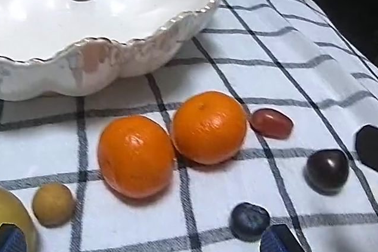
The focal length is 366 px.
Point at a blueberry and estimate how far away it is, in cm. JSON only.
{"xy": [250, 221], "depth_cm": 18.2}
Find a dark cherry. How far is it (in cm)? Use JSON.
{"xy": [325, 171], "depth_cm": 20.1}
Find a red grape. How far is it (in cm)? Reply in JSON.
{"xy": [271, 122], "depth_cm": 23.8}
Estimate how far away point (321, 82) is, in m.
0.286
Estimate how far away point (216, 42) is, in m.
0.327
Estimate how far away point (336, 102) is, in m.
0.268
